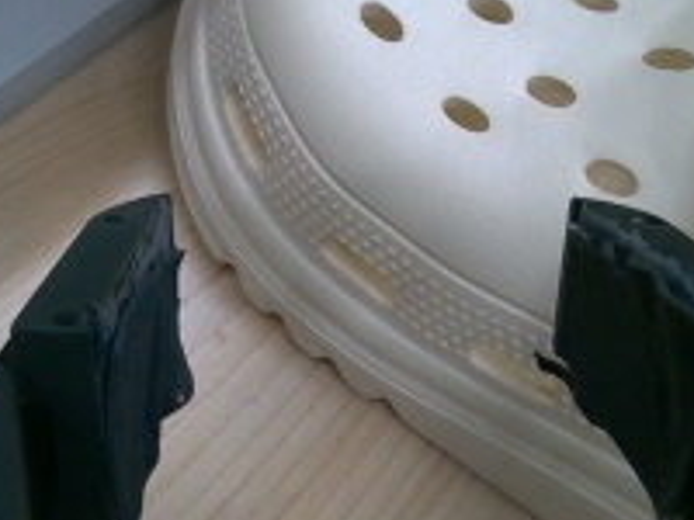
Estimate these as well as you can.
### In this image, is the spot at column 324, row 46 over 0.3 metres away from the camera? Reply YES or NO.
NO

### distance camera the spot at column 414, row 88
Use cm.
I'd say 14.2 centimetres.

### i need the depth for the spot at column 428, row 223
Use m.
Estimated at 0.141 metres.

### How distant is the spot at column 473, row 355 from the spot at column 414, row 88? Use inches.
About 2.1 inches apart.

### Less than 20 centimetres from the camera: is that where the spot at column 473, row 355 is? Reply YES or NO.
YES

